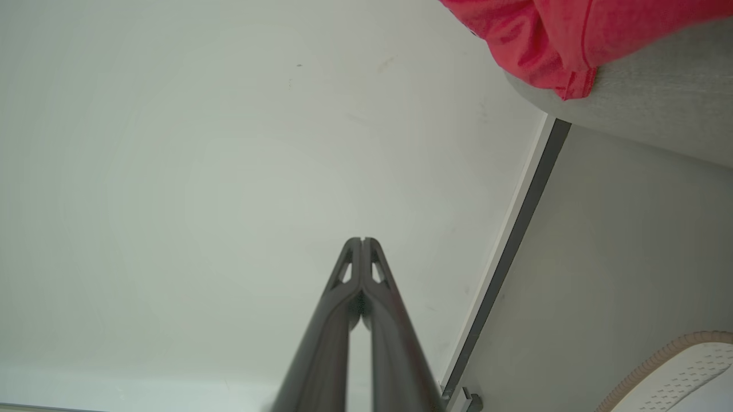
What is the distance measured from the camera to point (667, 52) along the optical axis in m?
0.145

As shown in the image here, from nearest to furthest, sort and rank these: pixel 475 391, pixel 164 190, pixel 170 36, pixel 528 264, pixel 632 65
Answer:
pixel 632 65
pixel 170 36
pixel 164 190
pixel 528 264
pixel 475 391

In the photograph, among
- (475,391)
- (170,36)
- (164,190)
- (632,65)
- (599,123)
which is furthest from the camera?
(475,391)

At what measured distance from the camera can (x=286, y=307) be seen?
0.814 m

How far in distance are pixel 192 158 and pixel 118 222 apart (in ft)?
0.862

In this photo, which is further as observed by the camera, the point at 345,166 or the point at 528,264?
the point at 528,264

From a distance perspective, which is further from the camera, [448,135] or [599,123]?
[448,135]

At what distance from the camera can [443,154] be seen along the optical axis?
619 mm

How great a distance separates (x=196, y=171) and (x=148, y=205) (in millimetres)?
151

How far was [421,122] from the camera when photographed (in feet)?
1.913

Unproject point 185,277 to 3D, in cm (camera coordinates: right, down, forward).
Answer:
(-47.5, 13.2, 73.9)

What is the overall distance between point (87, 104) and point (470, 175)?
2.638 feet

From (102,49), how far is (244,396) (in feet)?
3.567

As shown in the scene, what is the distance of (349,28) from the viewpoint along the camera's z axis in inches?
19.50

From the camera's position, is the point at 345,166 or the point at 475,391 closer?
the point at 345,166

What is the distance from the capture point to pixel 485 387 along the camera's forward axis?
0.855 meters

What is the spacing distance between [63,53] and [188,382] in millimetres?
989

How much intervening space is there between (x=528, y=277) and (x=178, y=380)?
116.2 cm

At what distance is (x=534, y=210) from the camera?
2.295ft

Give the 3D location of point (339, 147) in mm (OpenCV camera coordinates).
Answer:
(-53, -173, 600)

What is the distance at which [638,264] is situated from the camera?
451 mm

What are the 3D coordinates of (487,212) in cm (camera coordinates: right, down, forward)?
(30.7, -4.1, 69.8)

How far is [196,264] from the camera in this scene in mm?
722
